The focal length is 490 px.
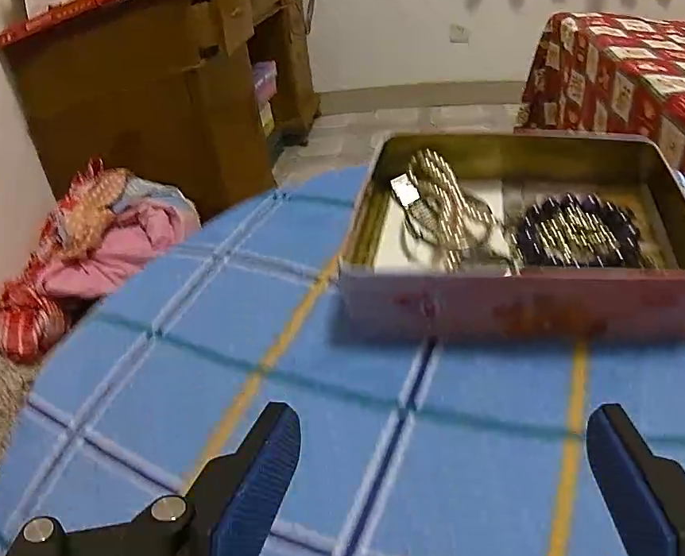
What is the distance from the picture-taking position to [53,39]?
0.94m

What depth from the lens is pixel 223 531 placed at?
72 millimetres

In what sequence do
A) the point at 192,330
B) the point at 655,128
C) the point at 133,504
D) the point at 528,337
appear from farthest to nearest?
the point at 655,128 → the point at 192,330 → the point at 528,337 → the point at 133,504

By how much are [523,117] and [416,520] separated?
141.3 centimetres

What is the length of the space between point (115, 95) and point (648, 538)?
1246 millimetres

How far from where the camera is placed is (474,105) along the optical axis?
207.8 cm

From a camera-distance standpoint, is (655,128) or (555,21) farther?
(555,21)

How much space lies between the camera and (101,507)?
0.637 feet

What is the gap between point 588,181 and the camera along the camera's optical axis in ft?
1.07

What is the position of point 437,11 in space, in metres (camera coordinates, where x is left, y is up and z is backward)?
(-0.362, 1.154, -1.862)

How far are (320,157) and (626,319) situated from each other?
171.4 centimetres

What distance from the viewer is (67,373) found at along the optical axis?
0.27 metres

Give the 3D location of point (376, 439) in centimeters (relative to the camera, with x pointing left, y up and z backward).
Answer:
(-1.4, -7.3, -21.3)

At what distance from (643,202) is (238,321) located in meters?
0.29

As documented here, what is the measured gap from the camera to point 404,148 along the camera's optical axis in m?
0.34

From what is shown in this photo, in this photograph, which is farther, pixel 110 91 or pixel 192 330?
pixel 110 91

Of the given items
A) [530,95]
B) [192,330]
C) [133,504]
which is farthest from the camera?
[530,95]

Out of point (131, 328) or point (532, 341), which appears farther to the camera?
point (131, 328)

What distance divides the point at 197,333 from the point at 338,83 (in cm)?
208.2

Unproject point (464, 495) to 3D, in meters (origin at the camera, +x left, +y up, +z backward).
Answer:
(-0.047, -0.090, -0.183)

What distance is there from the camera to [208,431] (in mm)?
226

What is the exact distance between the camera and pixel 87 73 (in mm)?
1002

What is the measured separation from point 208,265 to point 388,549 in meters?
0.22
